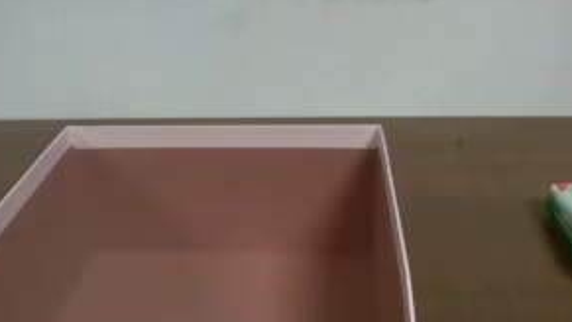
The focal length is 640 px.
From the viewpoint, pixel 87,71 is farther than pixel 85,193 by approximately 22.9 cm.
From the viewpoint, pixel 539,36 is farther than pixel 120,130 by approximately 20.9 cm.
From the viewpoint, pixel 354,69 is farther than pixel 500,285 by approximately 22.7 cm.
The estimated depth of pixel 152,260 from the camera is 42.3 cm.
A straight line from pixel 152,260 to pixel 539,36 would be 40.8 cm long.
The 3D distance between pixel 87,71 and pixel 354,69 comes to 26.2 cm.
